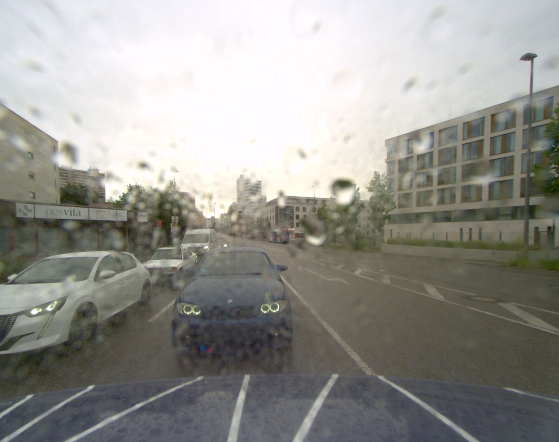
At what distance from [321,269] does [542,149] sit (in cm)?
1105

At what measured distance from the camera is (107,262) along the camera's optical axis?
4.93 meters

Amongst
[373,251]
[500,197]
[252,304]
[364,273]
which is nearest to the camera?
[252,304]

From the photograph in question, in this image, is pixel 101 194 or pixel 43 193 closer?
pixel 43 193

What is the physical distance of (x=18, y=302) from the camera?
128 inches

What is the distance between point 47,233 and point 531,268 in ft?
88.0

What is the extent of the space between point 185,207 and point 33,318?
45108 millimetres

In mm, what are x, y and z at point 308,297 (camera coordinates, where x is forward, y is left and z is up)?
(7477, -780, -2209)

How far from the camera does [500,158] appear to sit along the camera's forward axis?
42811mm

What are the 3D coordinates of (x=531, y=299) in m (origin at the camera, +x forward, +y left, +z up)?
(7.40, -6.41, -2.06)

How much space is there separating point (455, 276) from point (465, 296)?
4.09 metres

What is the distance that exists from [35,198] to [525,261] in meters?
49.9

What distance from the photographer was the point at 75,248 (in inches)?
654

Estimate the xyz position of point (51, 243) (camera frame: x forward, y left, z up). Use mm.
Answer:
(15334, 15093, -1446)

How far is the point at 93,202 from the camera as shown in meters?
55.6

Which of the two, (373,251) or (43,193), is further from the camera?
(43,193)

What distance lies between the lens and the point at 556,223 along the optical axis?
38671 millimetres

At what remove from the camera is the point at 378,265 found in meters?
15.5

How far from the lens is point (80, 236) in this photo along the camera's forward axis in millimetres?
16969

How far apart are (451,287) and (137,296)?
9.42 m

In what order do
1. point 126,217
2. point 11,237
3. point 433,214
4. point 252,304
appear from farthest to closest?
point 433,214 → point 126,217 → point 11,237 → point 252,304

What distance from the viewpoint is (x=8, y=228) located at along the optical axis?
13533 mm

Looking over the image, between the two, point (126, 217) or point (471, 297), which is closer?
point (471, 297)
